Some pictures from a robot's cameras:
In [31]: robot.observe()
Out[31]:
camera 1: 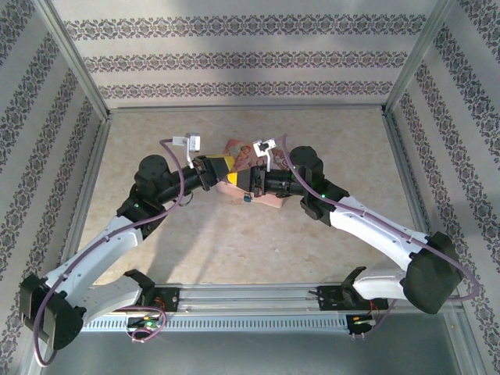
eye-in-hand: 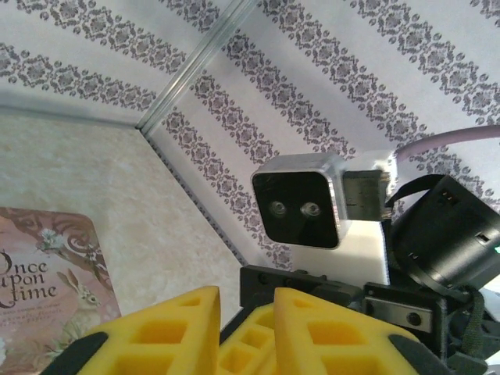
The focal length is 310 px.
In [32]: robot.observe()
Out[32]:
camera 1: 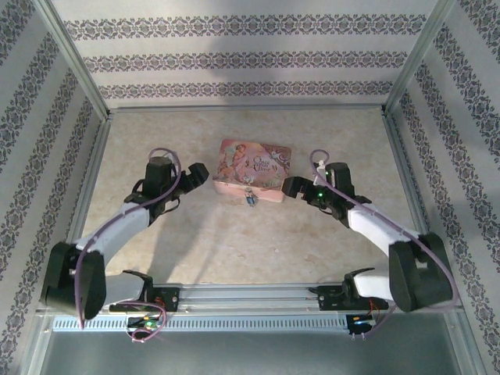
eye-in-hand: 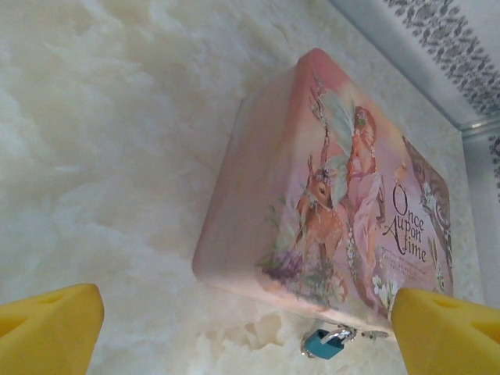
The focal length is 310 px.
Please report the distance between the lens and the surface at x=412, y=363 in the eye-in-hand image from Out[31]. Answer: 5.5 cm
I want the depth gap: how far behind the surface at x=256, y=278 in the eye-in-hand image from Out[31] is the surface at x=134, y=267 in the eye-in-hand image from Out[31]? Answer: 33.8 cm
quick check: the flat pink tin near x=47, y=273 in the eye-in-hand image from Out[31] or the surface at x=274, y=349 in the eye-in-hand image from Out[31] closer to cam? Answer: the surface at x=274, y=349 in the eye-in-hand image from Out[31]
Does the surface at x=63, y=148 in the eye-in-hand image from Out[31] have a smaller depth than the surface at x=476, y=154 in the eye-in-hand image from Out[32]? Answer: yep
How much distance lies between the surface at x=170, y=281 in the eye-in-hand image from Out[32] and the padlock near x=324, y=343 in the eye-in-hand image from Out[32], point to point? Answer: 14.0 cm
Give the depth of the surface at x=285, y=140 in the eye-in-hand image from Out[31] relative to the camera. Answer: 75.4 cm
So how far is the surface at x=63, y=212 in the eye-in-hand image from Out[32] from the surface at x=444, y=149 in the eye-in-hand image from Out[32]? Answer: 69.1 cm
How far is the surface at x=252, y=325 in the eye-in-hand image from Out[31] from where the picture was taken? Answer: 13.1 cm
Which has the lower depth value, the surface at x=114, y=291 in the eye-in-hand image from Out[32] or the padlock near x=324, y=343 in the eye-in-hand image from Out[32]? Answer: the surface at x=114, y=291 in the eye-in-hand image from Out[32]
